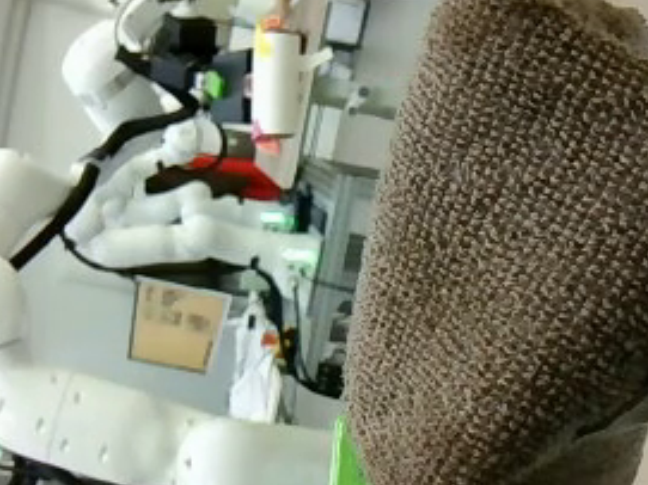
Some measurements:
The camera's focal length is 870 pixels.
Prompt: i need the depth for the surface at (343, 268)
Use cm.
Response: 241.2cm or so.

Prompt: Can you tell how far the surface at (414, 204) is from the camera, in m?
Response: 0.110m from the camera.

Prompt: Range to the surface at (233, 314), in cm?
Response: Approximately 336.8cm.

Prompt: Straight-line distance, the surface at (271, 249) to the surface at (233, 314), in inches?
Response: 37.0in

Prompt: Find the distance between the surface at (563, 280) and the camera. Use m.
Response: Close to 0.099m.

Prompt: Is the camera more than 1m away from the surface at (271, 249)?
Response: yes

